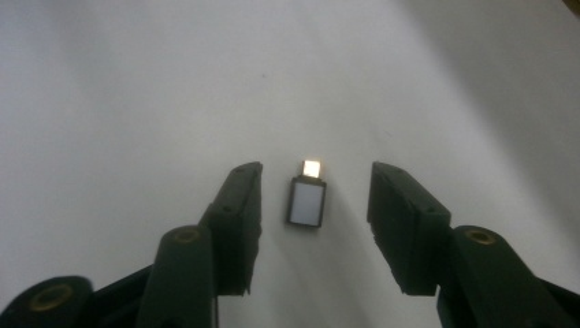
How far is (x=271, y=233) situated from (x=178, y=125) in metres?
0.06

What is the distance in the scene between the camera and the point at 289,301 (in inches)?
4.55

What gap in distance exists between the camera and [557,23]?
0.525 feet

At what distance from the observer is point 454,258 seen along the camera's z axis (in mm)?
62

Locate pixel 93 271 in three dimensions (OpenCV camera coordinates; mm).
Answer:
(-75, 41, 113)

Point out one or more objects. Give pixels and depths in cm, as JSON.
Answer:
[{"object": "small adapter plug", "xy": [307, 198], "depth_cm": 12.1}]

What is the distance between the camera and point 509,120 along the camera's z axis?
0.470 ft

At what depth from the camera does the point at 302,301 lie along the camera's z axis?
4.57 inches

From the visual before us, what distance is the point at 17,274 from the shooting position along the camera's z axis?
111mm

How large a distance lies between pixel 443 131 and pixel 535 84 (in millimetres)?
59

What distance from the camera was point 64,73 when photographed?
13.1cm

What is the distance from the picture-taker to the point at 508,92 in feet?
0.48

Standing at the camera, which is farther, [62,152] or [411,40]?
[411,40]

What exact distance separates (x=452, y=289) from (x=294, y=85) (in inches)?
4.10

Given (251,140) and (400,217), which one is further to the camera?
(251,140)

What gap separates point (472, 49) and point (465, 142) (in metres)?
0.05

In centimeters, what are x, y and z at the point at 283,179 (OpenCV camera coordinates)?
(-0.2, 0.7, 12.7)

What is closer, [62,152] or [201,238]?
[201,238]
